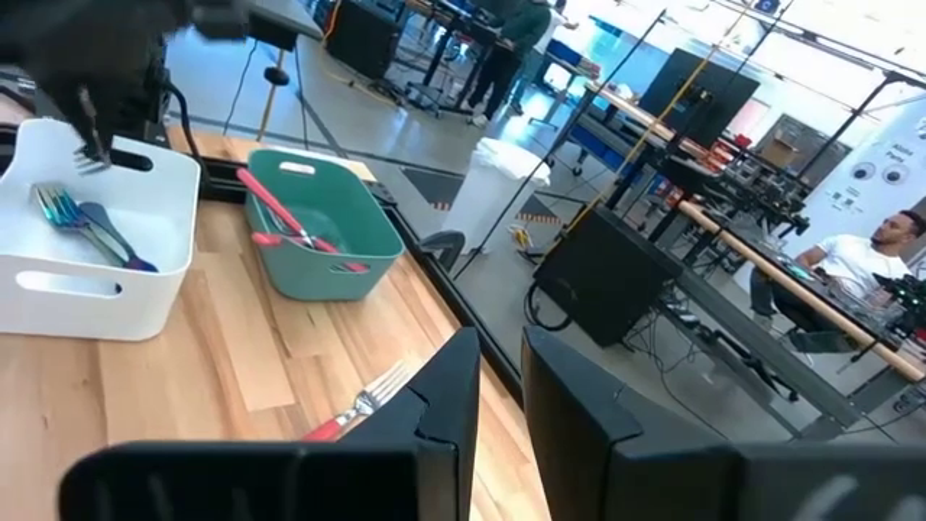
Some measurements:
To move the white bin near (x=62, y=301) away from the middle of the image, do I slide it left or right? left
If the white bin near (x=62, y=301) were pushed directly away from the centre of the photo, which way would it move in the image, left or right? left
